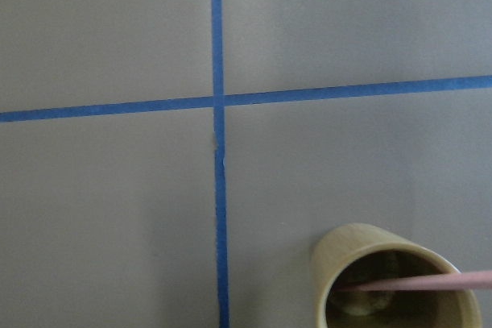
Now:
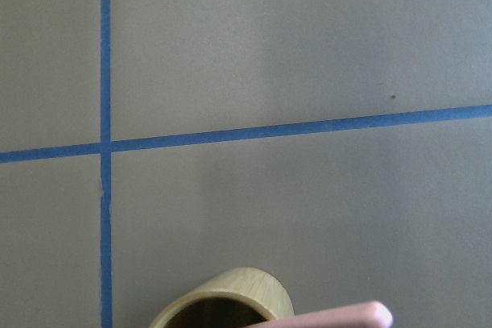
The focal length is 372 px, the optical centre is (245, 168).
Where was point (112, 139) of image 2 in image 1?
[225, 93]
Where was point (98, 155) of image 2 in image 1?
[211, 108]
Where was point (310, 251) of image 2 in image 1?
[426, 211]
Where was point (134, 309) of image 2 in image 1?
[249, 257]
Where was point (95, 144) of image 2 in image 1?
[208, 98]
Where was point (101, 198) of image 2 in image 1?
[215, 151]
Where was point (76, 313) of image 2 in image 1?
[193, 258]
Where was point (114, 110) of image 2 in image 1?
[227, 64]
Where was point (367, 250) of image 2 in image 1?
[485, 211]
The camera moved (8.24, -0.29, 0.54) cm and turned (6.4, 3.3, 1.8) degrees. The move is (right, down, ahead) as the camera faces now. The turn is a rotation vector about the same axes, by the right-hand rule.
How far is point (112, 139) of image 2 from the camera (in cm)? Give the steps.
Match in image 1: (225, 93)
Lens distortion: small
Corrected for the turn = (225, 93) rotated by (-6.4, -3.3, -1.8) degrees = (202, 136)
Disparity in x = 202 - 112 = 90 px
Pixels from centre = 202 - 245 = -43 px
Depth = (focal length · move right - pixels from centre · move ahead) / disparity = (372 · 8.24 - (-43) · 0.54) / 90 = (3065.28 - (-23.22)) / 90 = 3088.5 / 90 = 34.3 cm
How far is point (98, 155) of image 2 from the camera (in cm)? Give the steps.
Match in image 1: (211, 108)
Lens distortion: small
Corrected for the turn = (211, 108) rotated by (-6.4, -3.3, -1.8) degrees = (189, 151)
Disparity in x = 189 - 98 = 91 px
Pixels from centre = 189 - 245 = -56 px
Depth = (focal length · move right - pixels from centre · move ahead) / disparity = (372 · 8.24 - (-56) · 0.54) / 91 = (3065.28 - (-30.24)) / 91 = 3095.52 / 91 = 34.0 cm
